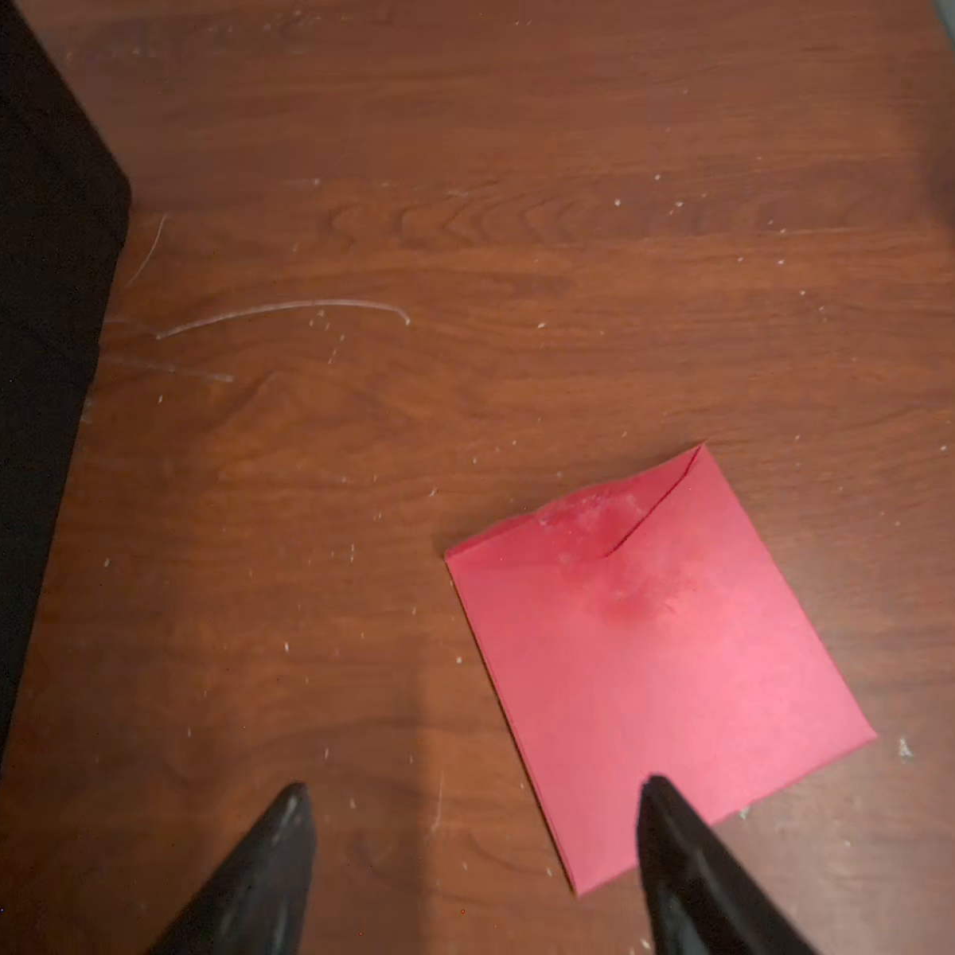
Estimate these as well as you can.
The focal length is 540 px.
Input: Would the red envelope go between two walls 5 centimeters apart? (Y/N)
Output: N
